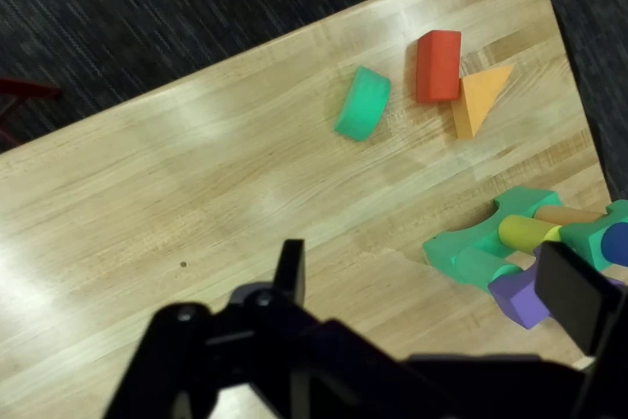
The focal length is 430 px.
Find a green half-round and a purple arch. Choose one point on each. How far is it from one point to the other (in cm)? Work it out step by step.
Green half-round: at (363, 105), depth ≈ 46.5 cm
Purple arch: at (521, 294), depth ≈ 37.1 cm
Offset across the image ≈ 23.0 cm
Depth offset = 46.5 − 37.1 = 9.4 cm
Straight-line distance = √(offset across the image² + depth offset²) = √(23.0² + 9.4²) = 24.8 cm
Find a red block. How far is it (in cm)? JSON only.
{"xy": [439, 67], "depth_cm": 47.9}
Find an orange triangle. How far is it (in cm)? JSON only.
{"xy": [478, 99], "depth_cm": 49.8}
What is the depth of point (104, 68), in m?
1.301
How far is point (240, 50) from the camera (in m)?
1.389
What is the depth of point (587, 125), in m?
0.589
